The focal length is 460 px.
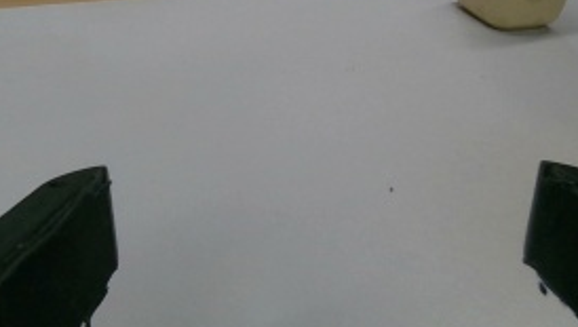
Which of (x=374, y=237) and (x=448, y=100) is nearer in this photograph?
(x=374, y=237)

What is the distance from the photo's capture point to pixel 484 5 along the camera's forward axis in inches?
17.25

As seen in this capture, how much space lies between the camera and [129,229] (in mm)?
217

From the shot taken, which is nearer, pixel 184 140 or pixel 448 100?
pixel 184 140

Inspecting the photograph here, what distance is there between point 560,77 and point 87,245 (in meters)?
0.406

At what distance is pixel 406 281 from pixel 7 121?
0.798 feet

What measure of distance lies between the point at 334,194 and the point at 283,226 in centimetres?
3.7

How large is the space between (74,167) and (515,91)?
315 mm

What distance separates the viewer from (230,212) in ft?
0.762

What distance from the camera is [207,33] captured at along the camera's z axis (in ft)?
1.248

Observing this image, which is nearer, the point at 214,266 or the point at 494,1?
the point at 214,266

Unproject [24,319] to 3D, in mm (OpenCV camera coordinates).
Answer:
(-36, 21, 61)

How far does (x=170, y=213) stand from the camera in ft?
0.745

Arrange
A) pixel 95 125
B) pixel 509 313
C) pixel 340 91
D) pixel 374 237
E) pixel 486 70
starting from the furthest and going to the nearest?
pixel 486 70 > pixel 340 91 > pixel 95 125 > pixel 374 237 > pixel 509 313

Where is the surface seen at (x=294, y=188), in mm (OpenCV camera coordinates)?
(3, 14, 250)

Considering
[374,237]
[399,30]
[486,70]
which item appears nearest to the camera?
[374,237]

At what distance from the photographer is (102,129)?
0.271 metres

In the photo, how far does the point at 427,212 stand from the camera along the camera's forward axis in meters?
0.247

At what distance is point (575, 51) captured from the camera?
0.421 m

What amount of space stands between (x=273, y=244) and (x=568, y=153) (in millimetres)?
210

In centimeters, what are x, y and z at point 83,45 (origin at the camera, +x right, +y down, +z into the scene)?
(-15.8, -9.1, 34.4)

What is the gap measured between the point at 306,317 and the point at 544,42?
1.235 feet

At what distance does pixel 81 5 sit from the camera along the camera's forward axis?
0.395 m
